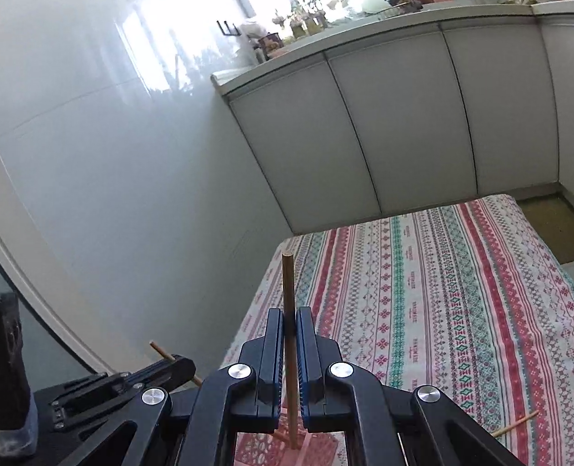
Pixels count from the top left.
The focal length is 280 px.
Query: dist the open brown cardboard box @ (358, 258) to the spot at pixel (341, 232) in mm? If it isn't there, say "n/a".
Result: n/a
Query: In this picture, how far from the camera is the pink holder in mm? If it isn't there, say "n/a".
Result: The distance from the camera to the pink holder comes out to 268 mm.
